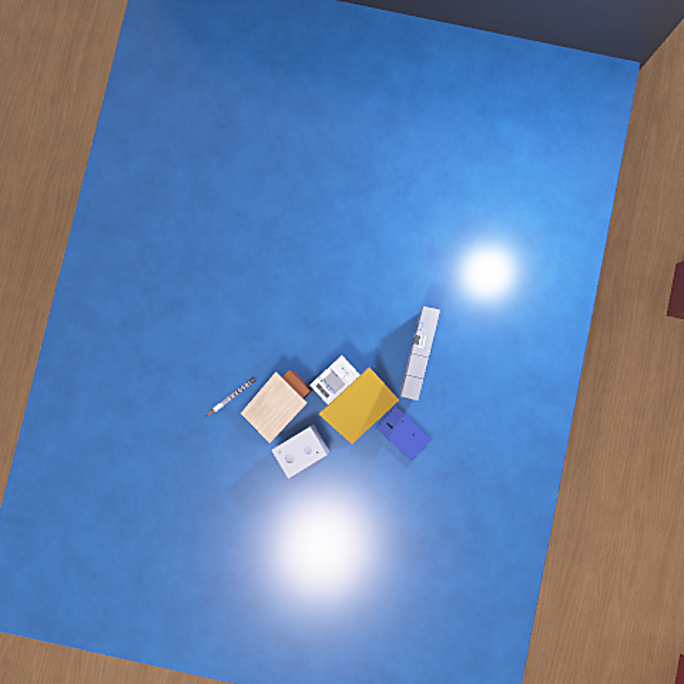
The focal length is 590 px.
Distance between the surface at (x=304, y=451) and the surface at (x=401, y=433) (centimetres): 20 cm
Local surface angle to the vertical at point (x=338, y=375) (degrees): 90°
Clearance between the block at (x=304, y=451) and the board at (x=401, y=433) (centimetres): 11 cm
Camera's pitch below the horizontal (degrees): 85°
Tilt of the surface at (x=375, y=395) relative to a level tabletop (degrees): 43°
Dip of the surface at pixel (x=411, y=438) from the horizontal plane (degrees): 0°
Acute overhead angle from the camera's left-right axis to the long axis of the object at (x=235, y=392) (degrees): 38°
